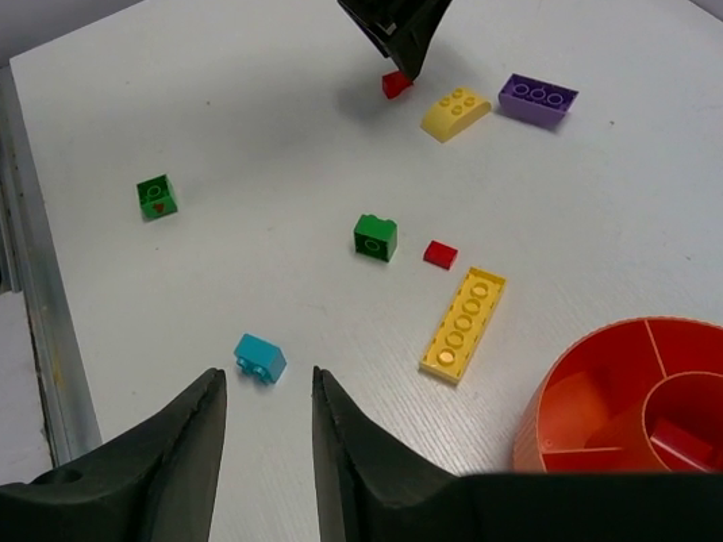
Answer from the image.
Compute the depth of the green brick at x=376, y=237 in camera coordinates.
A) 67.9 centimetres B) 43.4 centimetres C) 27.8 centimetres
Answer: B) 43.4 centimetres
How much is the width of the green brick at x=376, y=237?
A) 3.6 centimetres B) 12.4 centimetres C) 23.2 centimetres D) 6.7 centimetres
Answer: A) 3.6 centimetres
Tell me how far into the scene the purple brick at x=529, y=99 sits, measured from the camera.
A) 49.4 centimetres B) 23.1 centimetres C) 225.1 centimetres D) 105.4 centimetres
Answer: A) 49.4 centimetres
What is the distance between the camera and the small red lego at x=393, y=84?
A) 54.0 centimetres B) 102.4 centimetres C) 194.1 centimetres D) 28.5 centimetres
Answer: A) 54.0 centimetres
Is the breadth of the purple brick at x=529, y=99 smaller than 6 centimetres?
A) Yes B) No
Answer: A) Yes
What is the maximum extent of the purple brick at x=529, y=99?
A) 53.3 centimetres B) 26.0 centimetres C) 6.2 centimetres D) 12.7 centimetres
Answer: C) 6.2 centimetres
